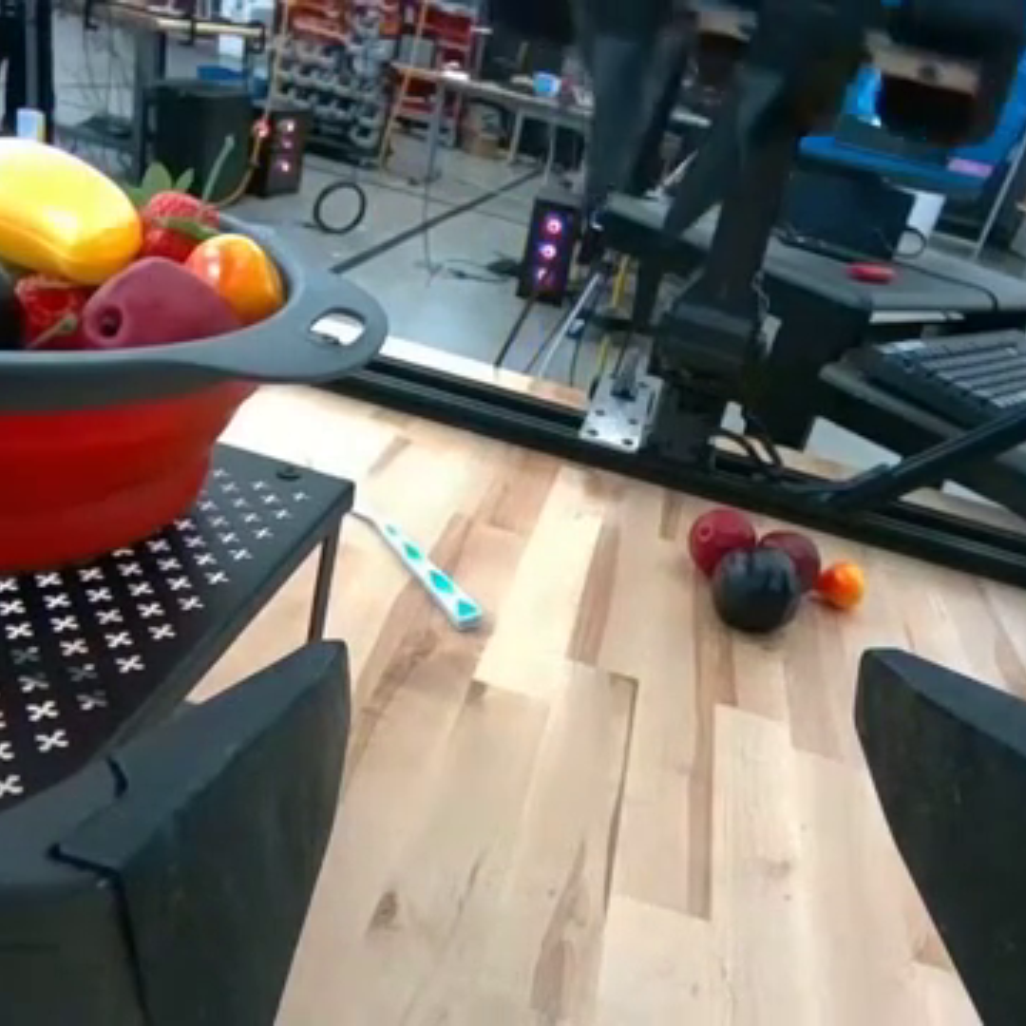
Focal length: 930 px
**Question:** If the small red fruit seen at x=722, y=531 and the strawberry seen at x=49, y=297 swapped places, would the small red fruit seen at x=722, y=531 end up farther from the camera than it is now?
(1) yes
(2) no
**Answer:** 2

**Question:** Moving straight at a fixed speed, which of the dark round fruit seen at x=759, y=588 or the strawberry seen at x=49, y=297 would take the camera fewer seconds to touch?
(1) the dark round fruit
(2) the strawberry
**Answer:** 2

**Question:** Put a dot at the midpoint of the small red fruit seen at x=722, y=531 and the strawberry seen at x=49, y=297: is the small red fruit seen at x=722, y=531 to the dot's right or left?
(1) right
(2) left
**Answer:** 1

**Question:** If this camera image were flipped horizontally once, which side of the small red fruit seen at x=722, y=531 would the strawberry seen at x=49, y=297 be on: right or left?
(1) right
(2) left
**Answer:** 1

